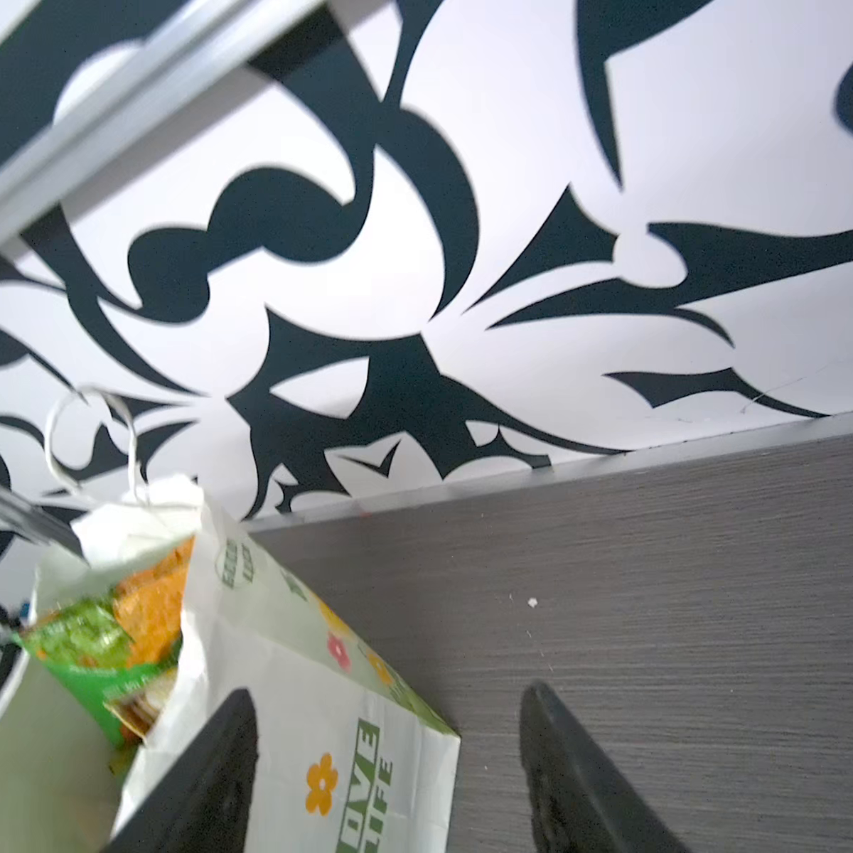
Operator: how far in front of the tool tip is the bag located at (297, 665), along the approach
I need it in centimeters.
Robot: 9.8 centimeters
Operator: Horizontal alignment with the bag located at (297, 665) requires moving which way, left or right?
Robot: left
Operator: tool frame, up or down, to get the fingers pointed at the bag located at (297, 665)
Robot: down
